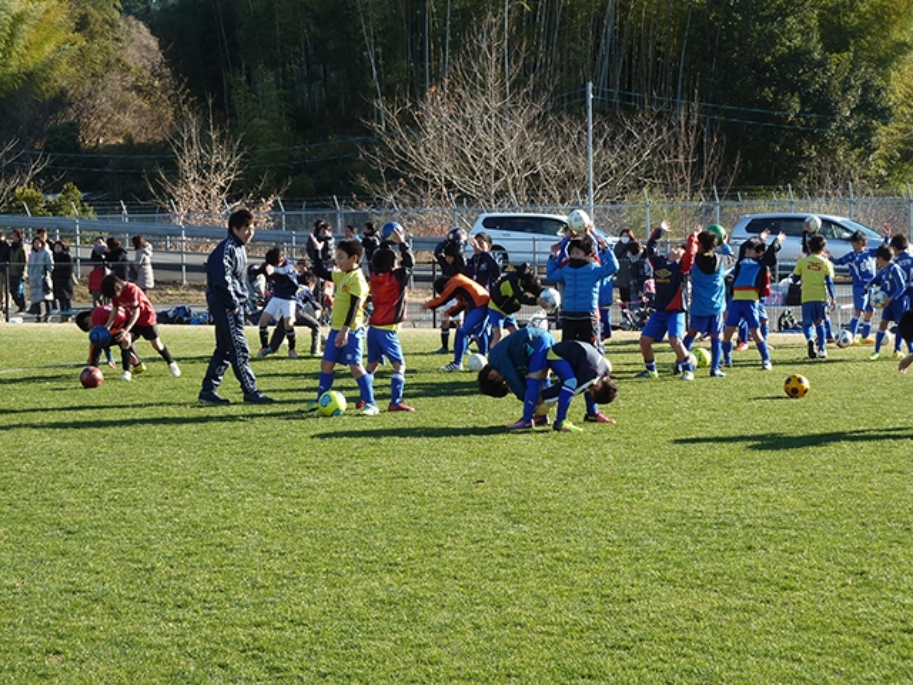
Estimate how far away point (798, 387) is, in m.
12.45
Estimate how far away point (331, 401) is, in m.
11.49
